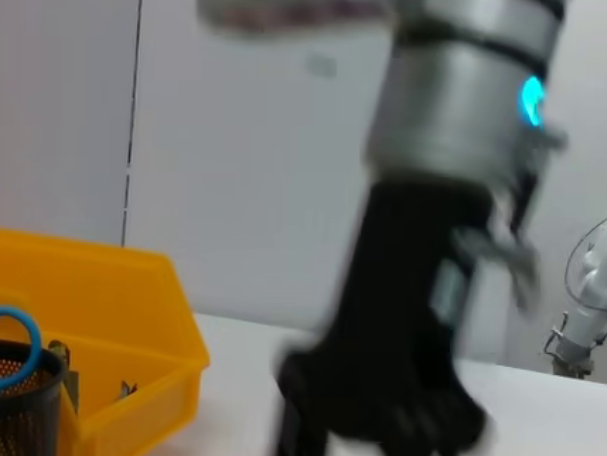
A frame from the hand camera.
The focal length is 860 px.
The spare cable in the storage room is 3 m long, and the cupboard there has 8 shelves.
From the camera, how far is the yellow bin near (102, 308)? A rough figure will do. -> 53 centimetres.
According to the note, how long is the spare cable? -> 3 m
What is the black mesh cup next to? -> The yellow-orange bin
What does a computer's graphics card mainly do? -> It processes and produces the images that are shown on the screen.
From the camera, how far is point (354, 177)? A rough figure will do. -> 83 centimetres.
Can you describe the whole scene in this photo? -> A blurry silver and black robot arm with a glowing cyan light reaches down over a white surface. On the left are a yellow-orange bin and a black mesh cup with a blue loop at its top. Behind them is a pale wall, and another piece of light-coloured equipment is at the far right.
